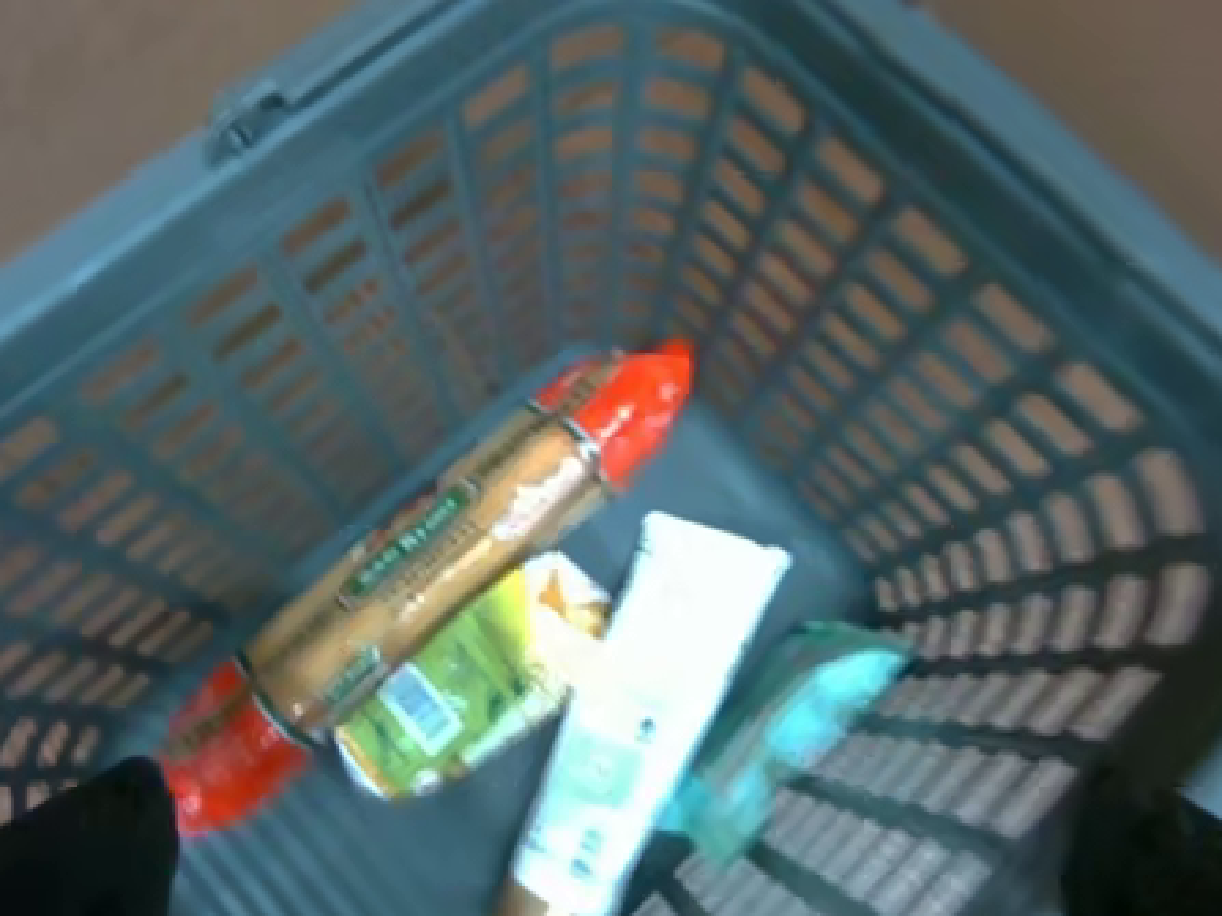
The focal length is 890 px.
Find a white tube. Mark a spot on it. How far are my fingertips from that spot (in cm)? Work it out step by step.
Where the fingertips would meet: pixel (596, 808), depth ≈ 9.5 cm
White tube: pixel (643, 698), depth ≈ 40.8 cm
Forward = object depth - fingertip depth = 40.8 - 9.5 = 31.3 cm
Right of the fingertips ≈ 1.9 cm
Down from the fingertips ≈ 6.0 cm
Total distance = sqrt(forward^2 + right^2 + down^2) = sqrt(31.3^2 + 1.9^2 + 6.0^2) = 31.9 cm
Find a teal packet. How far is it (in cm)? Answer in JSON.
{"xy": [799, 706], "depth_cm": 38.4}
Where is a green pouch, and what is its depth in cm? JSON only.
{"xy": [444, 684], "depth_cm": 39.1}
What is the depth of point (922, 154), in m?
0.26
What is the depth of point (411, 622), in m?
0.39
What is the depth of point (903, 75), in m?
0.25
